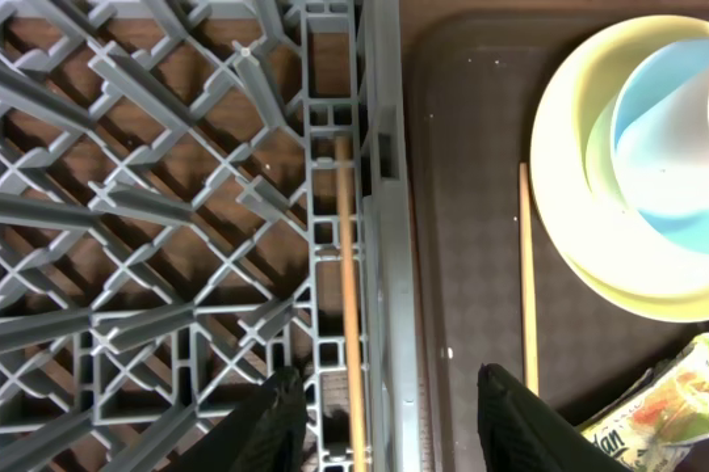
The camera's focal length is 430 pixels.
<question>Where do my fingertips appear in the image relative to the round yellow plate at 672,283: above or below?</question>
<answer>Below</answer>
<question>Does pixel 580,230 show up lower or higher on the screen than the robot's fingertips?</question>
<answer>Higher</answer>
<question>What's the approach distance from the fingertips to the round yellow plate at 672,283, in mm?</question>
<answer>Approximately 151 millimetres</answer>
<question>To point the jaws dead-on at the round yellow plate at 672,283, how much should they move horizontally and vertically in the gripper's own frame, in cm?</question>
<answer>Right: 17.7 centimetres / down: 6.8 centimetres</answer>
